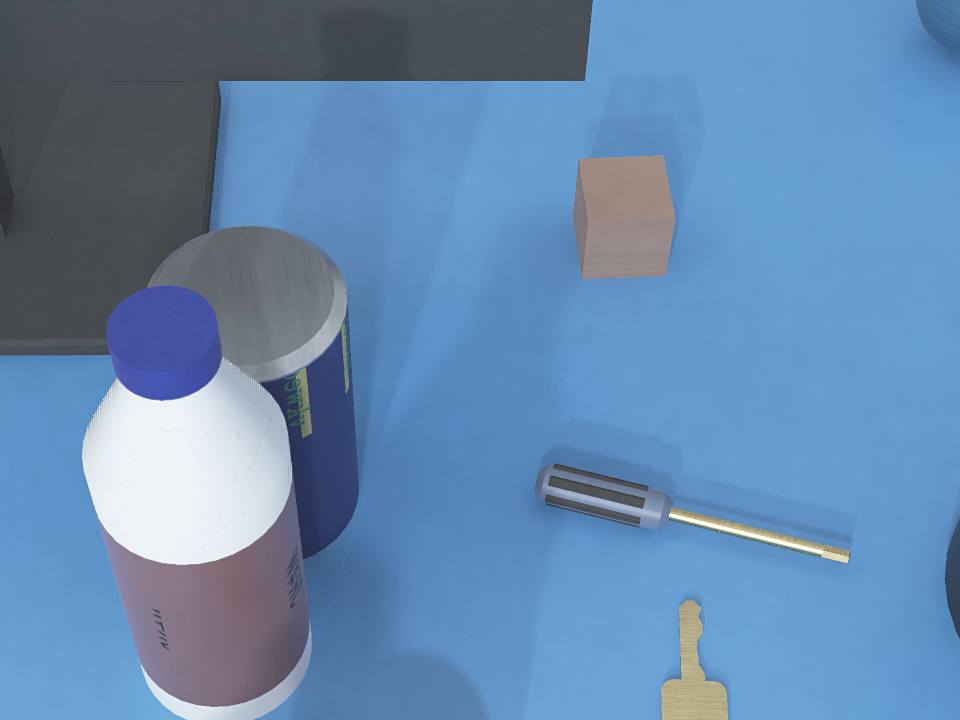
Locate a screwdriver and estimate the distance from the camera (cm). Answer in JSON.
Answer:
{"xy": [652, 509], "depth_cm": 63.4}

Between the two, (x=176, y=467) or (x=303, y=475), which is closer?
(x=176, y=467)

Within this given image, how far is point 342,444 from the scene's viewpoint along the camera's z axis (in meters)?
0.596

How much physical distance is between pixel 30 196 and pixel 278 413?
0.264 meters

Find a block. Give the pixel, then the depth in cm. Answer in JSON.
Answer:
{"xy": [623, 217], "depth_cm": 69.2}

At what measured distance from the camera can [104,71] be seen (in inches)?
26.51

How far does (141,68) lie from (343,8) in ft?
0.283

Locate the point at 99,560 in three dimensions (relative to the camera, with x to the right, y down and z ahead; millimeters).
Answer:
(-140, 74, 632)

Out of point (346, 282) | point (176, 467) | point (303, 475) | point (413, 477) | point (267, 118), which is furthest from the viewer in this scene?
point (267, 118)

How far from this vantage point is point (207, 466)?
19.04 inches

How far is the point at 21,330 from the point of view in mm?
683

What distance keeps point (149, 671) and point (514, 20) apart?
0.278 m

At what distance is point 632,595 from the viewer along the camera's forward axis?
62.8 centimetres

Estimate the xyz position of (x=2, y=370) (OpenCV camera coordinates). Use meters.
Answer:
(-0.190, 0.004, 0.683)

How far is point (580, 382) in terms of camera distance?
68.6cm

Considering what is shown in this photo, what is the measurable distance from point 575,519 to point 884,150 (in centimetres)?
24.4

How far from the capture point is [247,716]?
23.29 inches

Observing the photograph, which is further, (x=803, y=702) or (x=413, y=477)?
(x=413, y=477)

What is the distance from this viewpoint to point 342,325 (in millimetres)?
552
